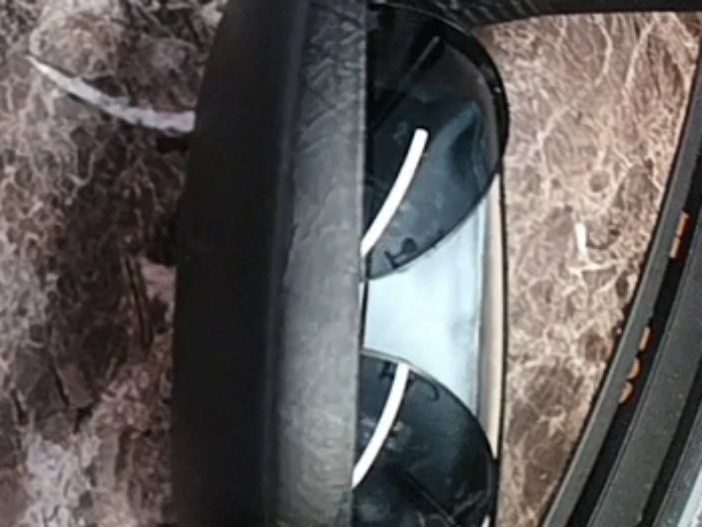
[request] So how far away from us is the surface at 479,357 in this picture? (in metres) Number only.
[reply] 0.156
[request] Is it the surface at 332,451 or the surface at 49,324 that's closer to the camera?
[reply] surface at 332,451
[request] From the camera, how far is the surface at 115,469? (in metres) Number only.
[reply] 0.152
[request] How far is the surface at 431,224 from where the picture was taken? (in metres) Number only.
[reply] 0.142
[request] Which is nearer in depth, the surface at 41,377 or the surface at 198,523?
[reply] surface at 198,523
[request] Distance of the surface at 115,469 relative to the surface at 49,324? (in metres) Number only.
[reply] 0.038
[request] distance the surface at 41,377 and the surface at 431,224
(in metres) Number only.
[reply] 0.094
